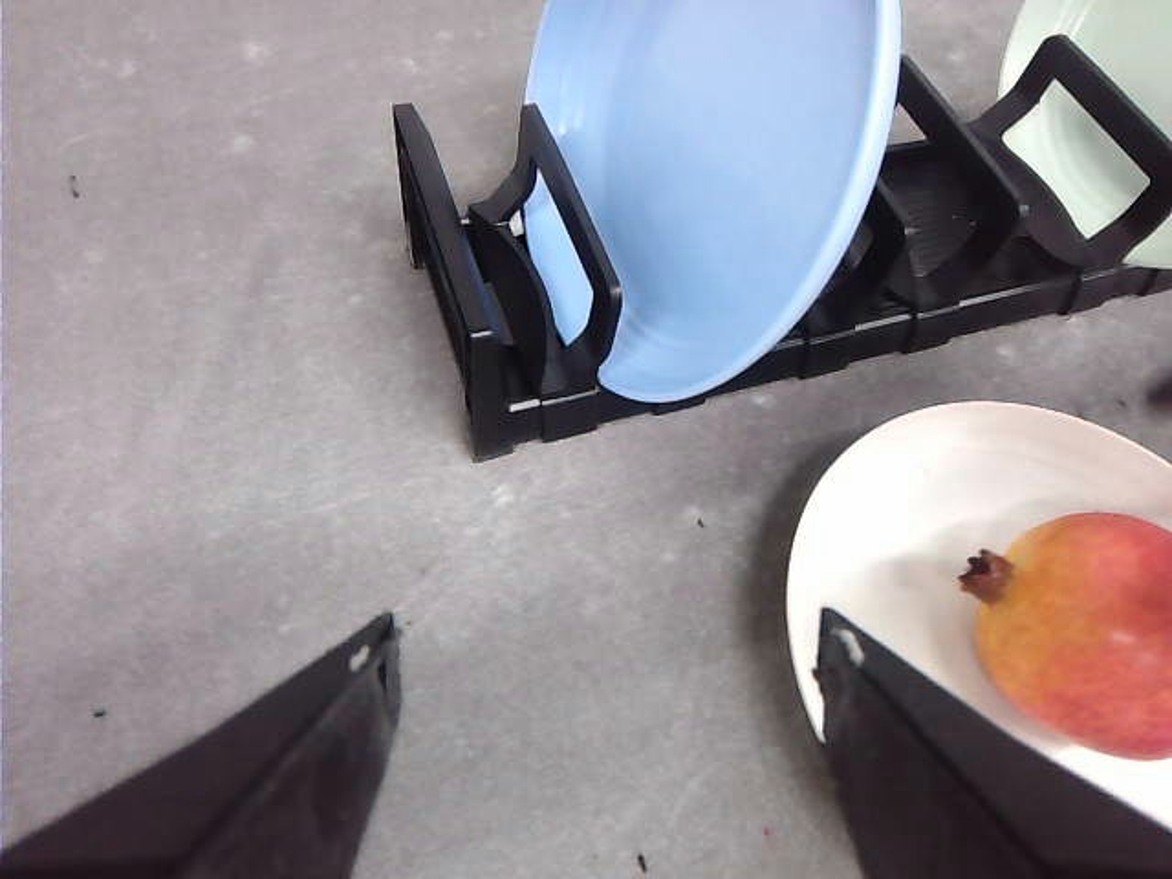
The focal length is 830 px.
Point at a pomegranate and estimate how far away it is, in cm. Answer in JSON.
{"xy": [1086, 632], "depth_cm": 25.1}
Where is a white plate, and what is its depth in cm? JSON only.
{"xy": [898, 513], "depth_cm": 33.4}
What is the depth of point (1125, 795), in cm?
29.3
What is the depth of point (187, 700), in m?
0.28
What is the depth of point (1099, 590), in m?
0.25
